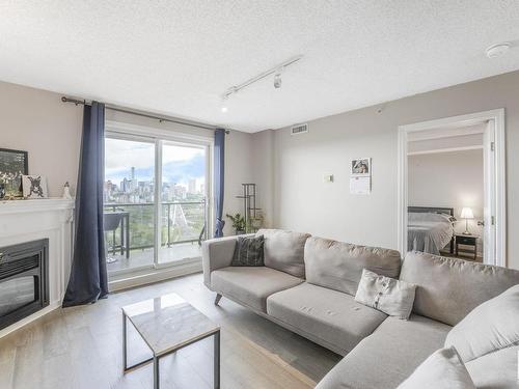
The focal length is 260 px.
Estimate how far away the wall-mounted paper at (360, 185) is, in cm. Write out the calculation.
Endpoints: (349, 185), (371, 185)
True size ≈ 30.1 cm
Size in the image = 371 − 349 = 22 px
Depth = focal length × true size ÷ size in the image = 260 × 30.1 ÷ 22 = 355.7 cm
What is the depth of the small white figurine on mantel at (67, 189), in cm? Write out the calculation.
Endpoints: (66, 181), (68, 199)
True size ≈ 20.6 cm
Size in the image = √((68 − 66)² + (199 − 181)²) = 18 px
Depth = focal length × true size ÷ size in the image = 260 × 20.6 ÷ 18 = 297.6 cm
